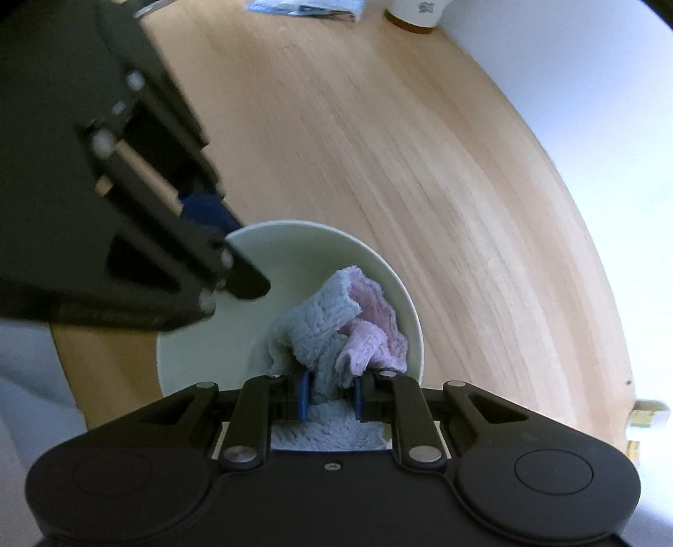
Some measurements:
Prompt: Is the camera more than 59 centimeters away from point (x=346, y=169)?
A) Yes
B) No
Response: B

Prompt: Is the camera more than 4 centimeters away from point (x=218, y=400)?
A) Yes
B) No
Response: A

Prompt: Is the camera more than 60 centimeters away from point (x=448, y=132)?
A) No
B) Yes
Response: A

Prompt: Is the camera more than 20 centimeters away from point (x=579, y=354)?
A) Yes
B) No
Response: A

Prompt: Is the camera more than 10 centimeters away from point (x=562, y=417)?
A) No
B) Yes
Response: B

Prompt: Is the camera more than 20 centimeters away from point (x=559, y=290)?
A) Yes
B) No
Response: A

